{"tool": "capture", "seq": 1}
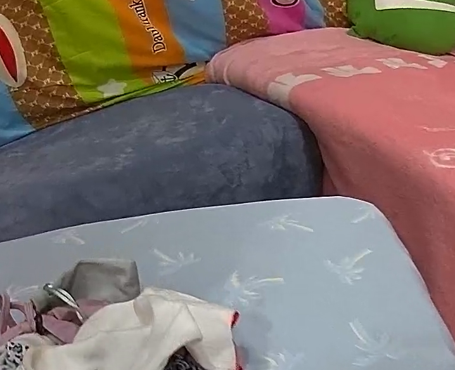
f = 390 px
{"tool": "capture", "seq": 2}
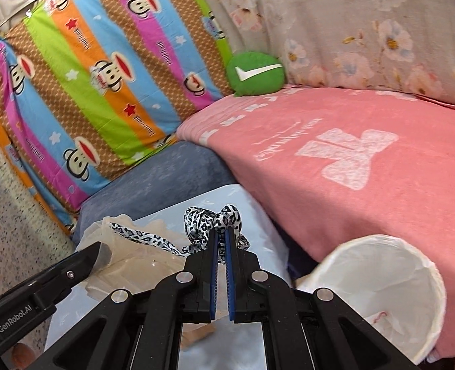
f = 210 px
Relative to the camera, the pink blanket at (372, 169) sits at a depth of 14.9 inches.
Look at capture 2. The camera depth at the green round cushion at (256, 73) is 43.1 inches.
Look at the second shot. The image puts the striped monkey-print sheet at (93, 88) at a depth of 30.2 inches.
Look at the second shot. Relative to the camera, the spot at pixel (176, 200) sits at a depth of 31.9 inches.
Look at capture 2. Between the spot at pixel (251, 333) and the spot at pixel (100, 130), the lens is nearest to the spot at pixel (251, 333).
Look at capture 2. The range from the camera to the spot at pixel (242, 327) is 10.6 inches.
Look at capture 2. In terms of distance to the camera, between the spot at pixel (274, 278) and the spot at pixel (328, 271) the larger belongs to the spot at pixel (328, 271).
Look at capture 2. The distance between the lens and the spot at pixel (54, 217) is 31.7 inches.
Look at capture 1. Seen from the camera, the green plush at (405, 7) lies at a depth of 37.9 inches.
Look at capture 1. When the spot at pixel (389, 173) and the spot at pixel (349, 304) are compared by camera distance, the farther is the spot at pixel (389, 173).
